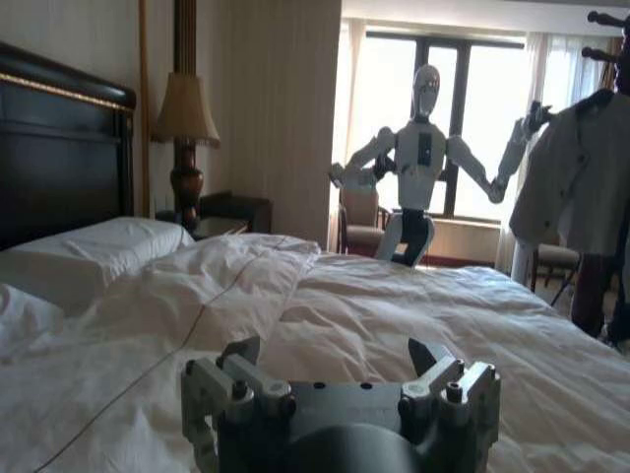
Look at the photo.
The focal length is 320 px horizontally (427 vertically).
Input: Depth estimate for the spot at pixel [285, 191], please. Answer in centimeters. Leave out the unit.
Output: 350.2
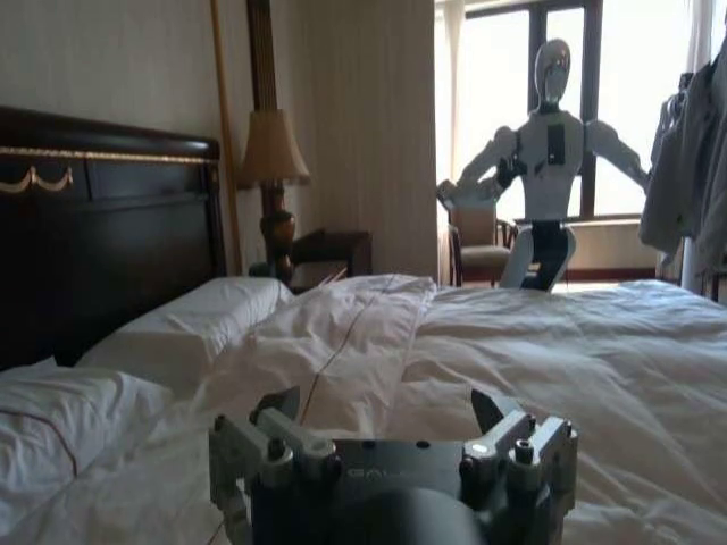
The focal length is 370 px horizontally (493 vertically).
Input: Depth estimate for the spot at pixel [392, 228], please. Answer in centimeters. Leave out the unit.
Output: 349.9
